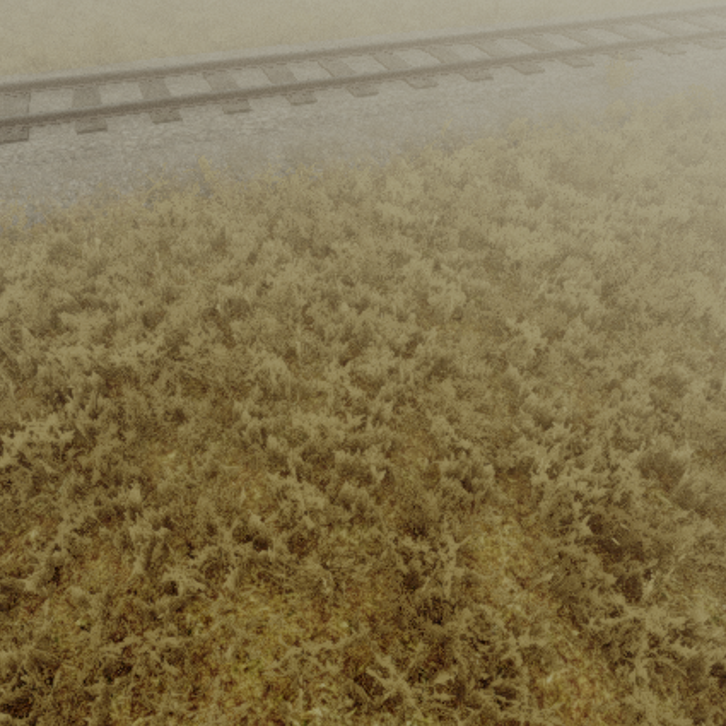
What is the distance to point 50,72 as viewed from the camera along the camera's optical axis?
34.1ft

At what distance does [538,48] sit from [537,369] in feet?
30.3

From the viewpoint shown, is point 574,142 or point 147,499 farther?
point 574,142

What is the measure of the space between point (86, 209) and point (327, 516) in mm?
5761

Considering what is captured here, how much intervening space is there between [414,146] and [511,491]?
6262mm

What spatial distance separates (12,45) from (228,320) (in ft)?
34.2

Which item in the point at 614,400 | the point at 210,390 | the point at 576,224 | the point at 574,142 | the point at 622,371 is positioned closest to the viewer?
the point at 210,390

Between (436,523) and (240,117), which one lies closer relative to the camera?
(436,523)

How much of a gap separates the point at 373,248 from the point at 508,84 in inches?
243

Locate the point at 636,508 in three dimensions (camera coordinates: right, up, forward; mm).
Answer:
(2070, -1098, 4575)

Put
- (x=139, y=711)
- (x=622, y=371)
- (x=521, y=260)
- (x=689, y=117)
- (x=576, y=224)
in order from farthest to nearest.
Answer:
(x=689, y=117) > (x=576, y=224) > (x=521, y=260) > (x=622, y=371) > (x=139, y=711)

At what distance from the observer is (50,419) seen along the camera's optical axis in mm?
4671

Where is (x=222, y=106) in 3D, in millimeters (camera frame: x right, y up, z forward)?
(-2475, 4503, 9081)

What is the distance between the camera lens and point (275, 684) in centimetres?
410

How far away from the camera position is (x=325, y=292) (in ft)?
22.7

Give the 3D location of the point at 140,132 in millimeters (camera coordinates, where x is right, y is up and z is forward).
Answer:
(-3660, 3795, 8384)

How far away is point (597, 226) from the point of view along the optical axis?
25.2 feet

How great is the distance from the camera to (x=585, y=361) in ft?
20.1

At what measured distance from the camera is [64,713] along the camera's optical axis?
11.5ft

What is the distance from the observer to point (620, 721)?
4244mm

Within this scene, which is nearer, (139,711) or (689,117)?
(139,711)

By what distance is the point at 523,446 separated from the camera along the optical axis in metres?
5.42

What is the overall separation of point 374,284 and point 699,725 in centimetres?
504
